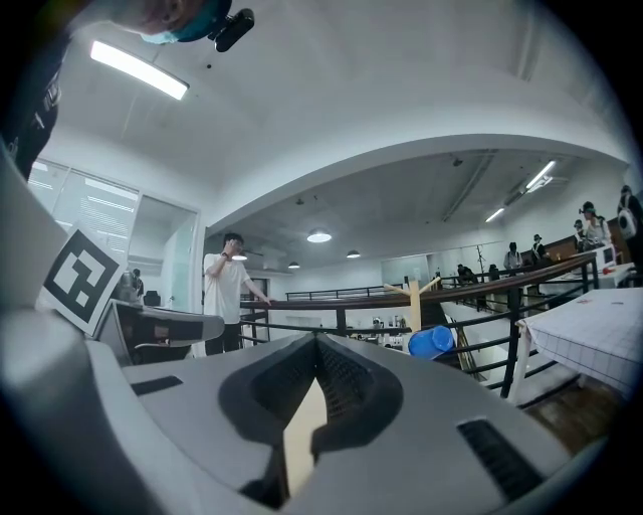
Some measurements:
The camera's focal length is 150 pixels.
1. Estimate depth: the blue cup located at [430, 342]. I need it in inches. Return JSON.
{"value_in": 8.4}
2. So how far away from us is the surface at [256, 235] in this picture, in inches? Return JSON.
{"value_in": 219.1}
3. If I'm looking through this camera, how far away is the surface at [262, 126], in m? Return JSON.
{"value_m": 1.819}
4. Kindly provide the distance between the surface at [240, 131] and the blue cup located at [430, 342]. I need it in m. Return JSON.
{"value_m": 3.009}
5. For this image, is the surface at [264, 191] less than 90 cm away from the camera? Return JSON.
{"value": false}
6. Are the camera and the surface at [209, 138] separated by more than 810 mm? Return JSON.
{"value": true}
